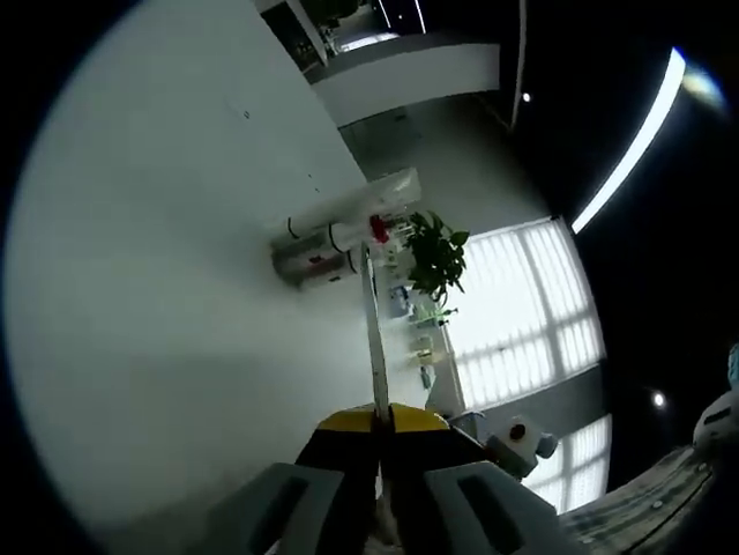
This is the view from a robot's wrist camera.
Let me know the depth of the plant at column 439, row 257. Approx. 3.2 feet.
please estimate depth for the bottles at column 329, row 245 Approx. 0.8 feet.
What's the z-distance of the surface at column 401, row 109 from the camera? Approx. 9.2 feet.
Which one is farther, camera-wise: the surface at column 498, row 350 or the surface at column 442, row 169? The surface at column 442, row 169.
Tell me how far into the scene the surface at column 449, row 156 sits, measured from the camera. Approx. 8.3 feet.
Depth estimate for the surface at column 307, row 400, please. Approx. 0.8 feet.
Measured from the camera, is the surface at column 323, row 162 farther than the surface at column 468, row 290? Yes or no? No.
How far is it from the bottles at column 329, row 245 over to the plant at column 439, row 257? Approx. 2.6 feet.
